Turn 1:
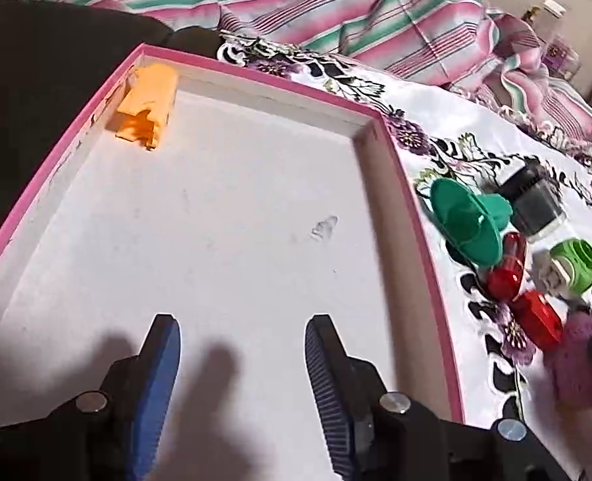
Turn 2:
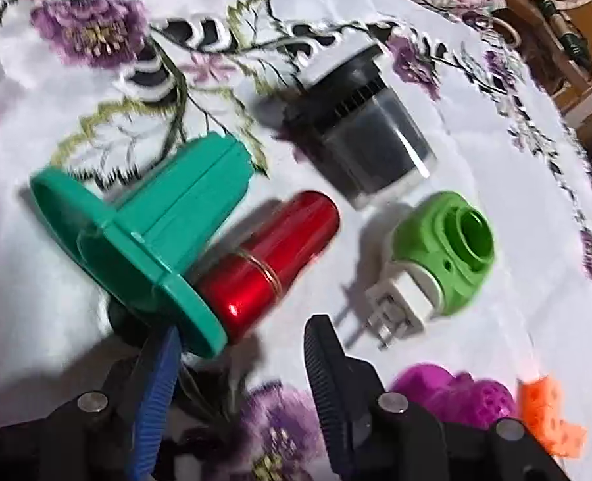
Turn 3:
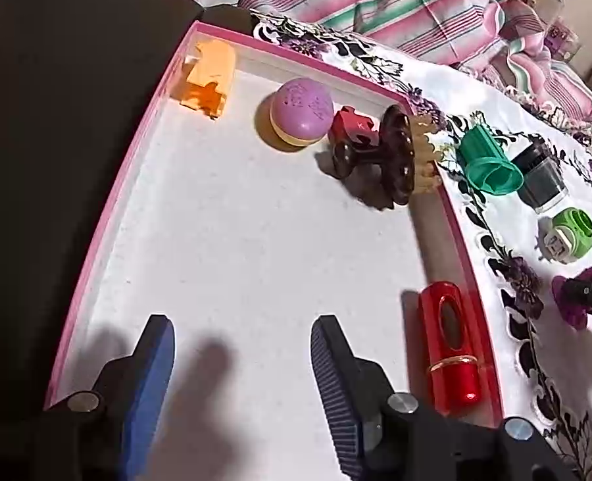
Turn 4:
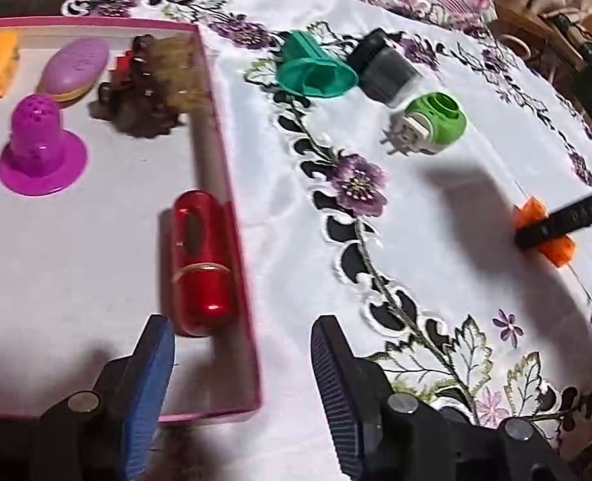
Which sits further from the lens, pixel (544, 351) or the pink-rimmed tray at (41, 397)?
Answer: pixel (544, 351)
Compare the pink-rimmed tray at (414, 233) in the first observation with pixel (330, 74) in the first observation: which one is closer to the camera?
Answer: the pink-rimmed tray at (414, 233) in the first observation
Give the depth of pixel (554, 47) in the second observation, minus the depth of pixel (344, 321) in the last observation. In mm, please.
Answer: 958 mm
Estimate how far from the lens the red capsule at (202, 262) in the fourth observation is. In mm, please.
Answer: 173 mm
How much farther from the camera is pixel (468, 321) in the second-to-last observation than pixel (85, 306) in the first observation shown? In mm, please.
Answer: 50 mm
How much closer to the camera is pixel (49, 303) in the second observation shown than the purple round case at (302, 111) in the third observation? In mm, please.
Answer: 134 mm
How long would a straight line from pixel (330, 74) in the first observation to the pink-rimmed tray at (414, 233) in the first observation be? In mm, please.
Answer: 240 mm
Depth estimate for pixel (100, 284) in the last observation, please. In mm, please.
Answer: 176 mm
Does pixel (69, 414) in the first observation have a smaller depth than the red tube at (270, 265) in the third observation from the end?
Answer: yes
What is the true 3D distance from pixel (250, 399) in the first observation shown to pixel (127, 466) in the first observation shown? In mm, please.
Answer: 93 mm
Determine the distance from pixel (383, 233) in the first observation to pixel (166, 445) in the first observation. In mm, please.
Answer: 172 mm
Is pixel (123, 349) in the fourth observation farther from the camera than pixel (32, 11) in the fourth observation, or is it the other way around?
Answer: pixel (32, 11) in the fourth observation
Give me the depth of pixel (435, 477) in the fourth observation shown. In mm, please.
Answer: 60 mm
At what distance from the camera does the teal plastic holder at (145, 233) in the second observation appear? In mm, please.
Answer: 106 mm
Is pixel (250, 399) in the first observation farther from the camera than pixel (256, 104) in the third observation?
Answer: no
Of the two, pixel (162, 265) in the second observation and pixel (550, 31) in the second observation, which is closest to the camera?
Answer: pixel (162, 265) in the second observation
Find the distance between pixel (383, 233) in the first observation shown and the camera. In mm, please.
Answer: 244 mm
